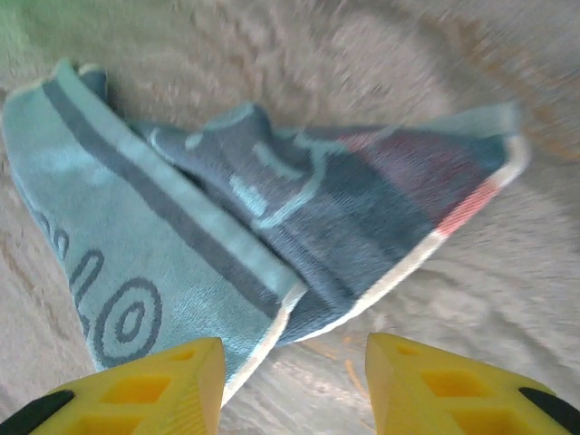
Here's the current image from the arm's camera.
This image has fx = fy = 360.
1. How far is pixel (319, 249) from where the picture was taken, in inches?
It's roughly 6.2 in from the lens.
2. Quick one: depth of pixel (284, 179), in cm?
That's 15.2 cm.
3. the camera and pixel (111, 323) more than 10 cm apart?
Yes
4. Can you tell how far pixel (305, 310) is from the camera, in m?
Close to 0.163 m.
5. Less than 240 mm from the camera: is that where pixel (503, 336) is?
Yes
